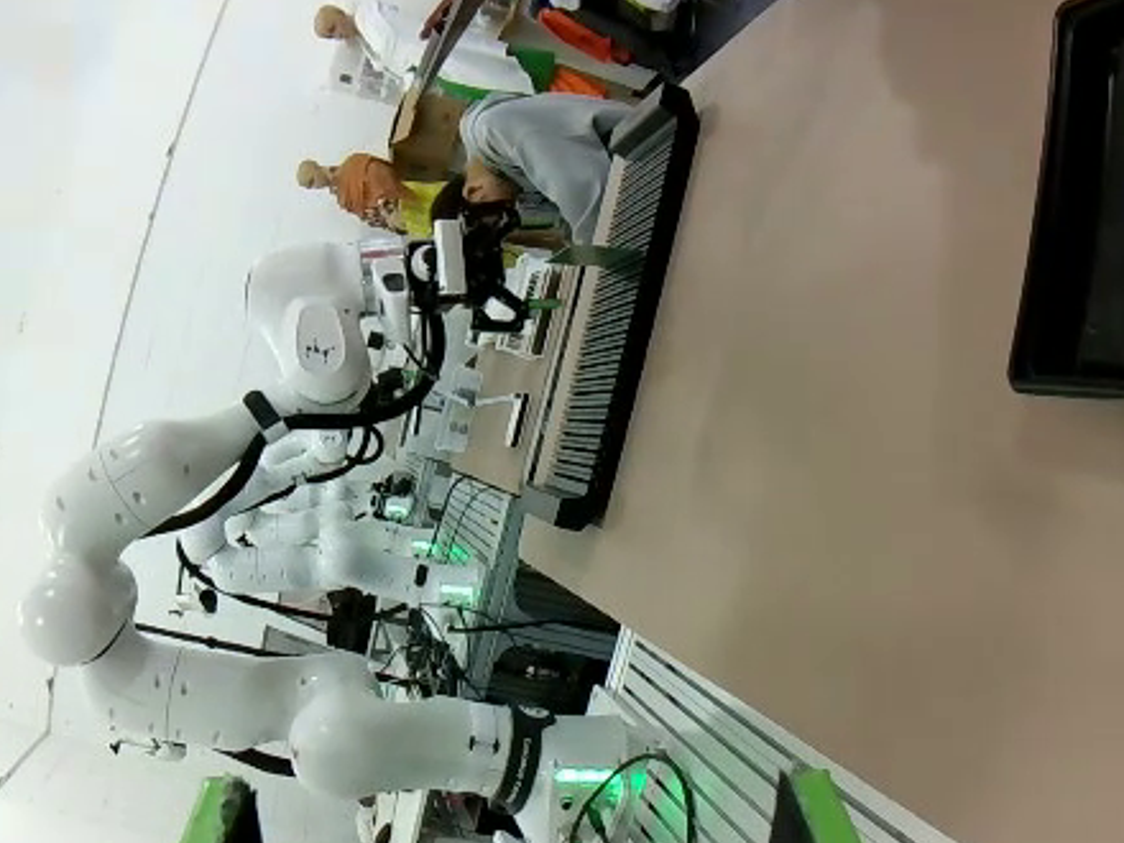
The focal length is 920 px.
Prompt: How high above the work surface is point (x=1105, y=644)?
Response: It's 0.0 cm up.

